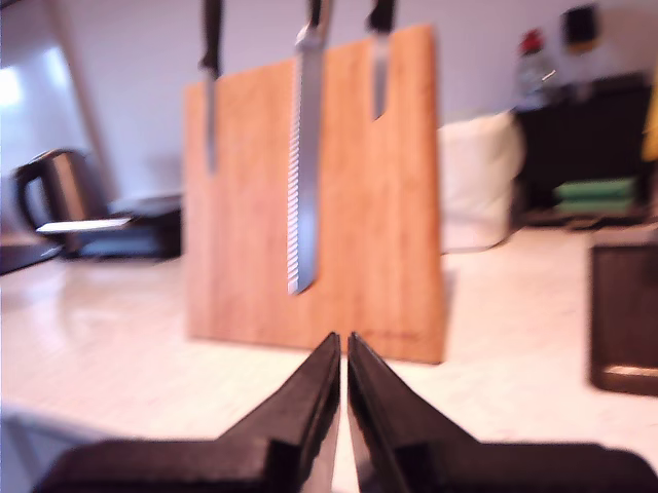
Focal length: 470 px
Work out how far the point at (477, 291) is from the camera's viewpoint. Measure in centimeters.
About 50.5 centimeters.
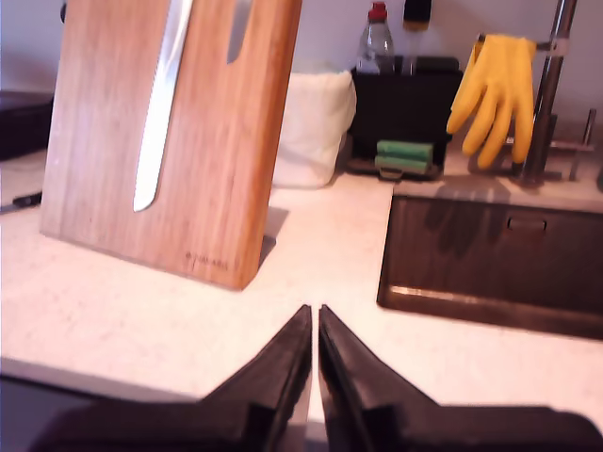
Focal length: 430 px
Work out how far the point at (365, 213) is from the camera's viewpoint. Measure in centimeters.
About 59.2 centimeters.
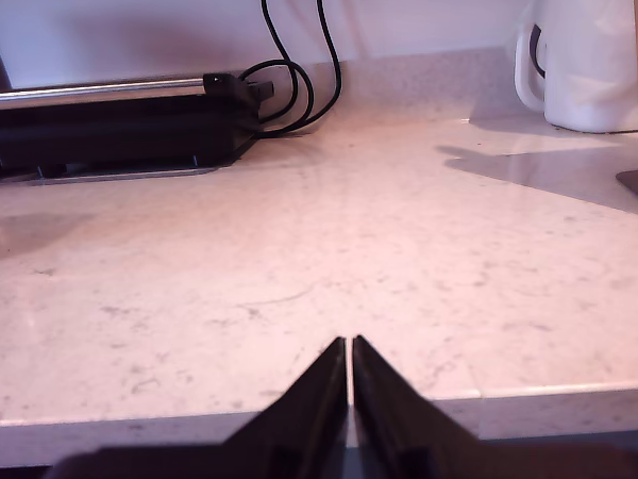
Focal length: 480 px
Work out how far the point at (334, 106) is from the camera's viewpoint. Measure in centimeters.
About 74.3 centimeters.
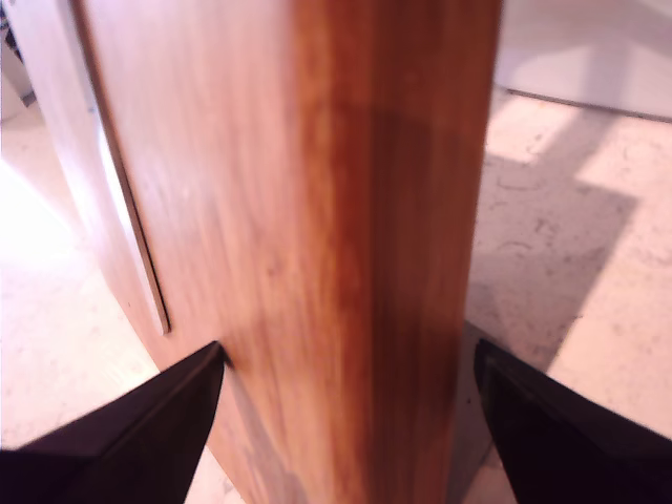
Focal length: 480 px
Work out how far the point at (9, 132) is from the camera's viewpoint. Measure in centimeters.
About 61.3 centimeters.
